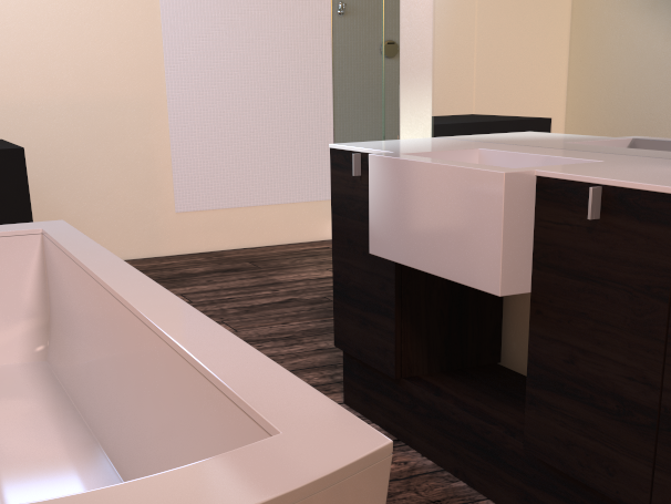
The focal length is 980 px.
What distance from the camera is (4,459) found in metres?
2.02

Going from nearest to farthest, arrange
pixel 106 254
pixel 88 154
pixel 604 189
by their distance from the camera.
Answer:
pixel 604 189 < pixel 106 254 < pixel 88 154

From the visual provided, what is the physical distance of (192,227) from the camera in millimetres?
6051

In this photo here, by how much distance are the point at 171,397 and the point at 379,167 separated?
3.78ft

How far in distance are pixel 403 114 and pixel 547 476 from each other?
5.01 ft

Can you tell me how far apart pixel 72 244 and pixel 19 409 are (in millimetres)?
450

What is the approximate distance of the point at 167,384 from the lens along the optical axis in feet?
5.35

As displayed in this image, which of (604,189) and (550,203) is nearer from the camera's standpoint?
(604,189)

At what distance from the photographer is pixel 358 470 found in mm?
1071

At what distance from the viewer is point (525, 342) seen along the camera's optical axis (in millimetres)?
2874

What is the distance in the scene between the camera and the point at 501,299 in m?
2.92

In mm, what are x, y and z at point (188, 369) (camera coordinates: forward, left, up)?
(1495, 226, -180)

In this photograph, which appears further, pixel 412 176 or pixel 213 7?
pixel 213 7

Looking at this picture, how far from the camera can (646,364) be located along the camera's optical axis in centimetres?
188

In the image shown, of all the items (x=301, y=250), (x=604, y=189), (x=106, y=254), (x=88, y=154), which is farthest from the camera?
(x=301, y=250)

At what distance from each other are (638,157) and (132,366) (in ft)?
4.13

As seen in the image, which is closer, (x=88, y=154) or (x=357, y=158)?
(x=357, y=158)

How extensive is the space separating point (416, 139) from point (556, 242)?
113cm

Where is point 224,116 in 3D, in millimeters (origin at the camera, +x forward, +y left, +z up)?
(6021, 675, 811)

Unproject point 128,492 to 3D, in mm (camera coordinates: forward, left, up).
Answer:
(982, 212, -247)

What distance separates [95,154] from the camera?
5.72 meters

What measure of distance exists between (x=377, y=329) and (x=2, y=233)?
3.64 feet

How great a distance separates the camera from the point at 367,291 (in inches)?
115
